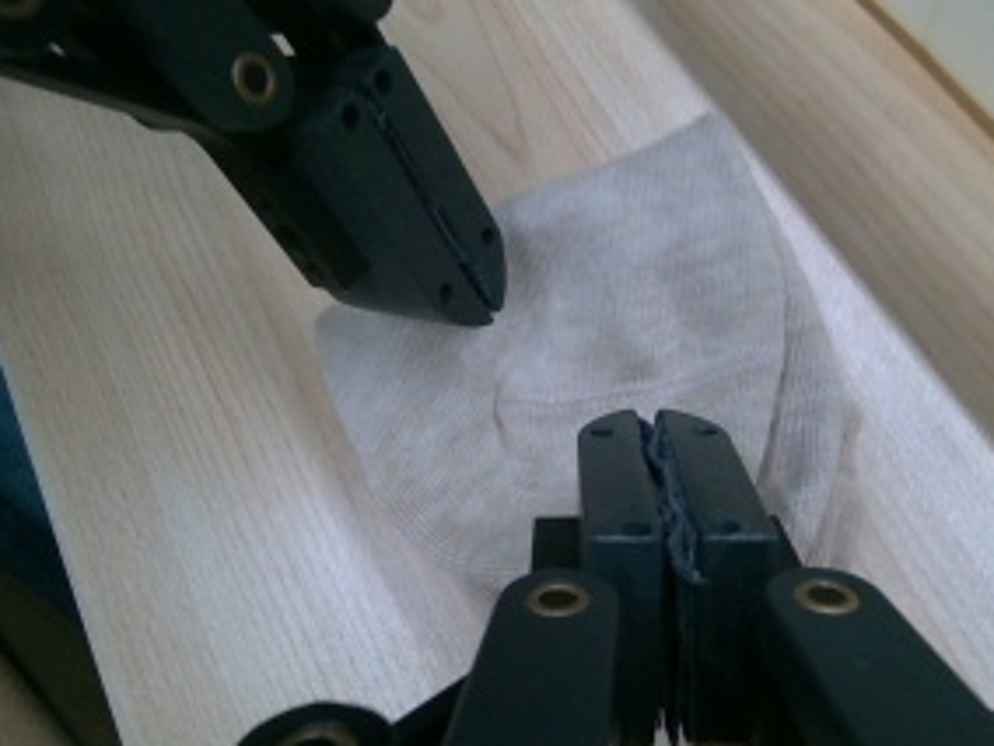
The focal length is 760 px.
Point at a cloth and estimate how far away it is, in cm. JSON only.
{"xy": [659, 316], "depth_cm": 13.2}
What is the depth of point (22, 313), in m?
0.173
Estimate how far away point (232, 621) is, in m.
0.146
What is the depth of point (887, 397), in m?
0.147
